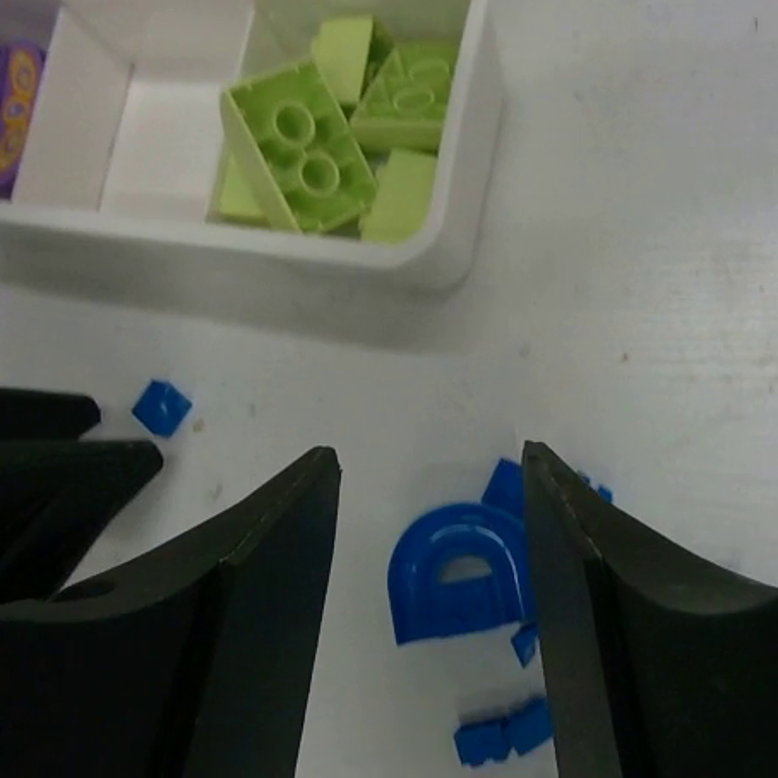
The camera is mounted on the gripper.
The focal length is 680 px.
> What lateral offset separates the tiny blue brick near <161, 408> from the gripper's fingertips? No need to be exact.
The sideways correction needed to align the end effector with the tiny blue brick near <161, 408> is 11 centimetres to the left.
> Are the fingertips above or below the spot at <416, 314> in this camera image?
In the camera image, the fingertips are below the spot at <416, 314>.
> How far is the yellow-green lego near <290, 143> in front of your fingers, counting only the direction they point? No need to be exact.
The forward offset of the yellow-green lego near <290, 143> from the gripper's fingertips along the tool axis is 10 centimetres.
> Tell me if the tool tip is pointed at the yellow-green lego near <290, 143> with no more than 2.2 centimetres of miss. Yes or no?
no
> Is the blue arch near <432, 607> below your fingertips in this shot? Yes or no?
Yes.
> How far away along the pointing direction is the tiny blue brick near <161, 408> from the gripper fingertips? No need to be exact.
Along the tool axis, the tiny blue brick near <161, 408> sits beyond the tool tip by 7 centimetres.
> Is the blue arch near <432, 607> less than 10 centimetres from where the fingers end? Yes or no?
yes
